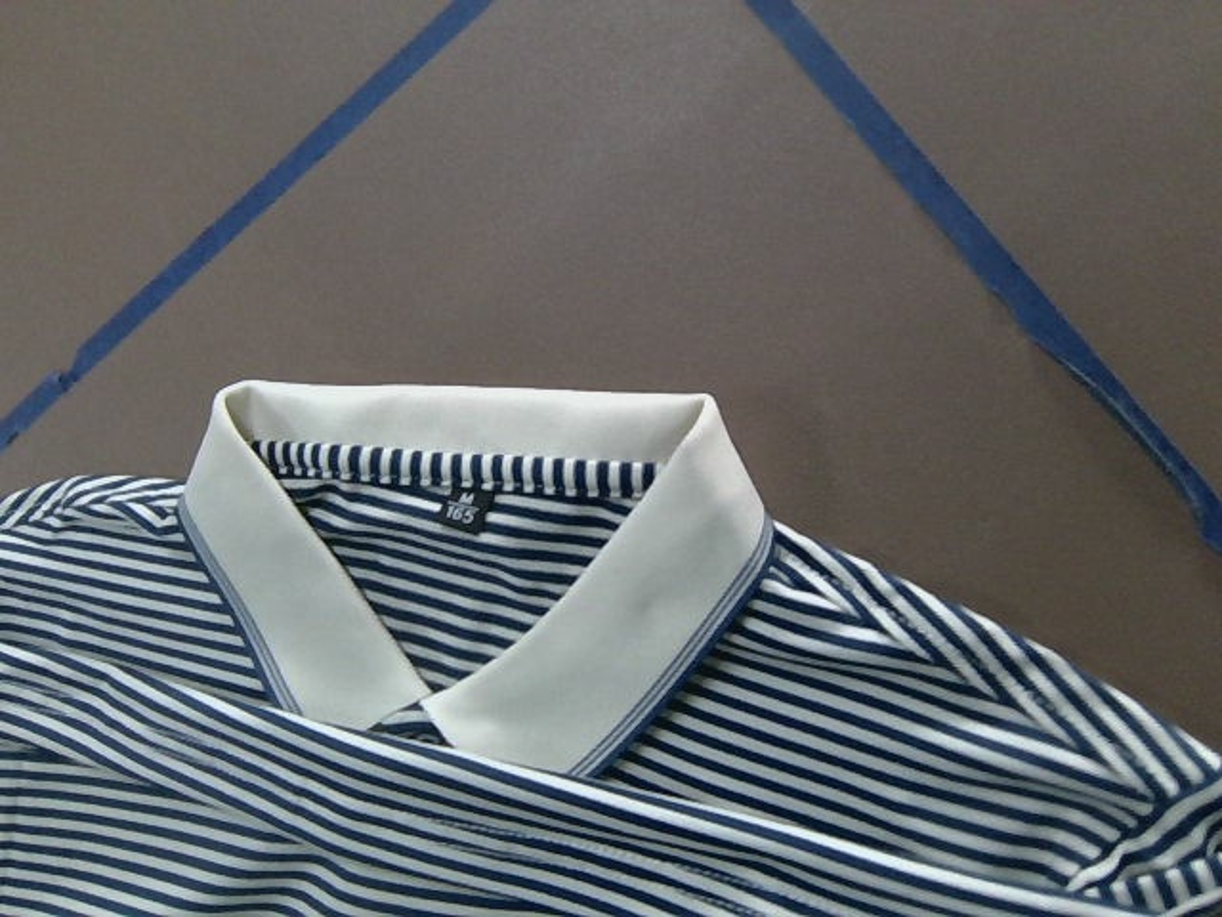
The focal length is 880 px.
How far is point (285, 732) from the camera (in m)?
0.248
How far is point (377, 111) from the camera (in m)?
0.291
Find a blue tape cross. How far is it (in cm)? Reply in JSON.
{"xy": [1033, 310], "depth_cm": 23.4}
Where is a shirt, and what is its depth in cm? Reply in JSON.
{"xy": [443, 650], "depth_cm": 26.3}
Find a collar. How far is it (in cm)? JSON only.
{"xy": [558, 705], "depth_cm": 24.0}
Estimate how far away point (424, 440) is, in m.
0.264
